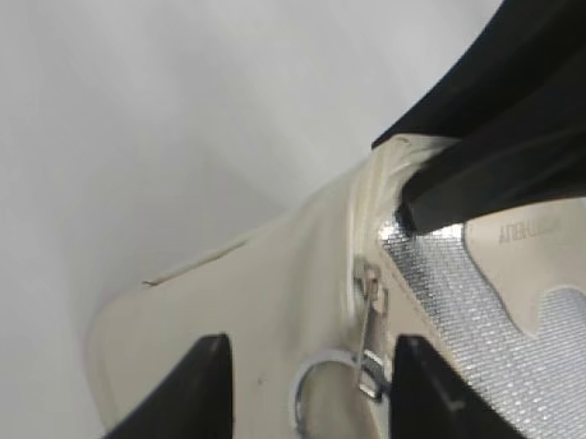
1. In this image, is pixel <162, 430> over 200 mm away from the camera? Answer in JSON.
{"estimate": false}
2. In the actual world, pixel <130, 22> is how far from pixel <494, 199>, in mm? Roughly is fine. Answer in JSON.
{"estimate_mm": 226}
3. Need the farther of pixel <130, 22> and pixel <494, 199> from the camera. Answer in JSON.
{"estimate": "pixel <130, 22>"}
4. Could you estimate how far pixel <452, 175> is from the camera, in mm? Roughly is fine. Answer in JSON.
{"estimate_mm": 163}
